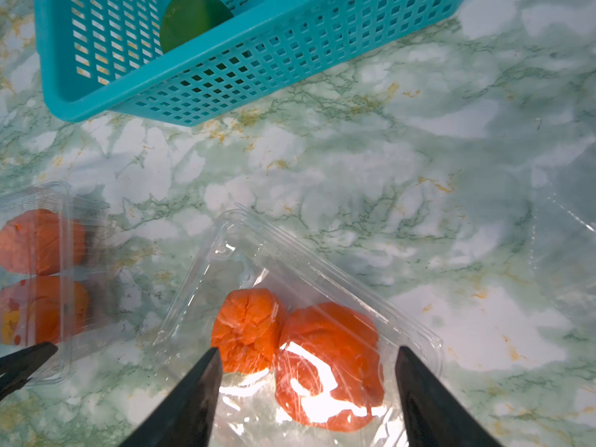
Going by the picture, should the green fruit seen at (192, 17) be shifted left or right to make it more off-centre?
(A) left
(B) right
(A) left
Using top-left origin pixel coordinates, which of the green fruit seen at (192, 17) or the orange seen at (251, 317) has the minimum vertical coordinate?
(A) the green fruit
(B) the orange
(A) the green fruit
